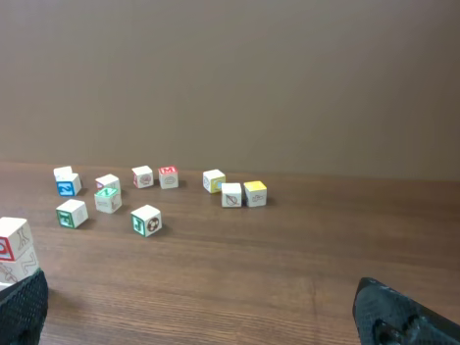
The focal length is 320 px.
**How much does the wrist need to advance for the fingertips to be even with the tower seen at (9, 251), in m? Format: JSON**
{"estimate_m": 0.172}

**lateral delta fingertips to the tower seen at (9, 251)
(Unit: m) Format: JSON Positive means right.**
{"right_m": -0.185}

